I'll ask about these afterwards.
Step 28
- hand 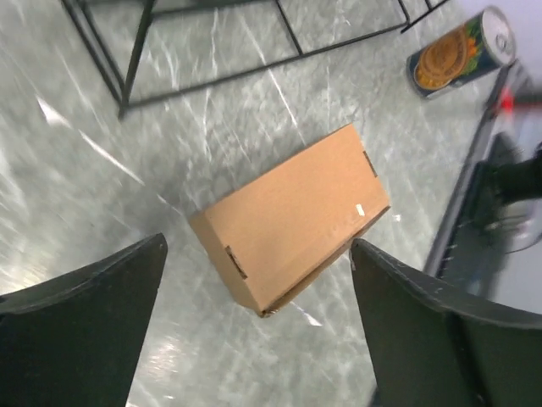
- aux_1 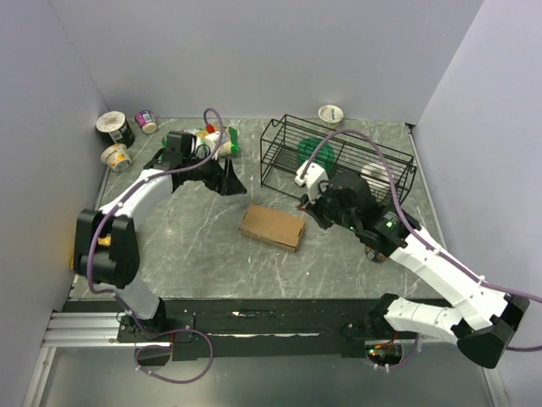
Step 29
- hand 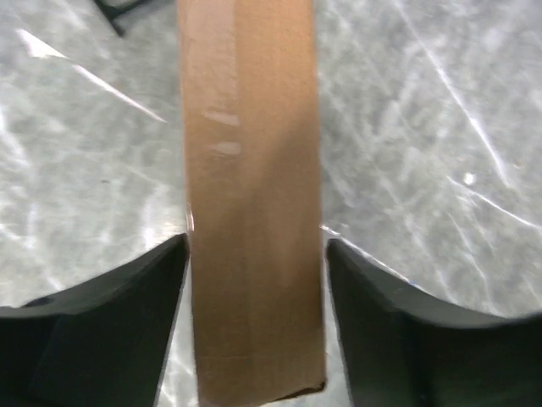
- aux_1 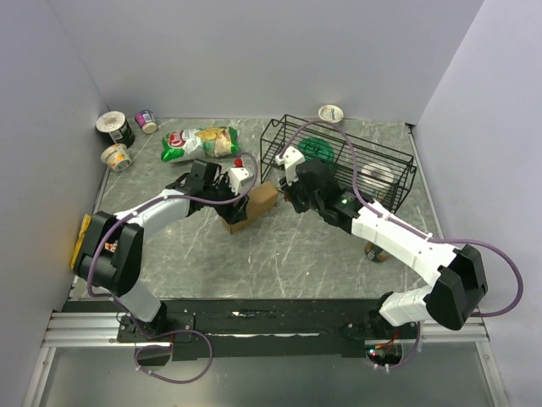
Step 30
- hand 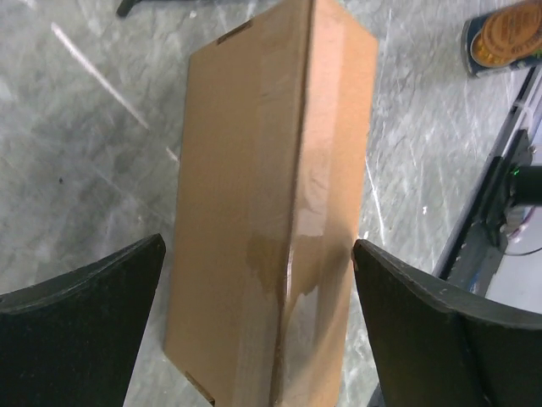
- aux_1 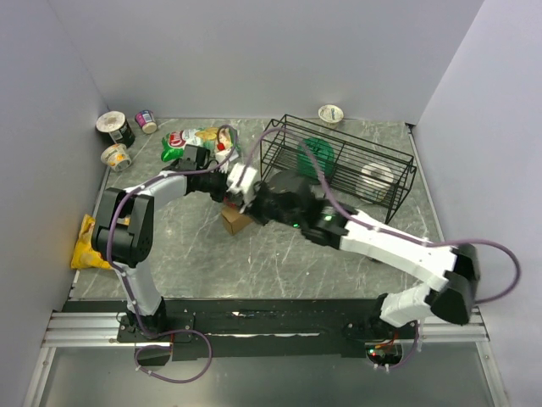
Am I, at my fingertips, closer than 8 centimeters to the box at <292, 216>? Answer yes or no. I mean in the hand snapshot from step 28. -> no
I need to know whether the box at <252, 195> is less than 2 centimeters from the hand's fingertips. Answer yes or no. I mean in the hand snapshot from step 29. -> no
